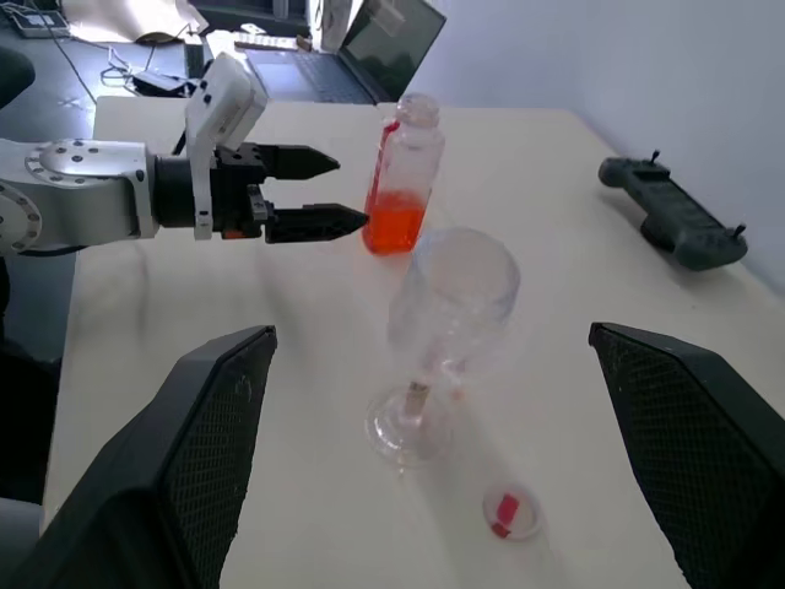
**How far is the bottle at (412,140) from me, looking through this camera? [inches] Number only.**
16.4

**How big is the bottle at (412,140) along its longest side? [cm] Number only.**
16.1

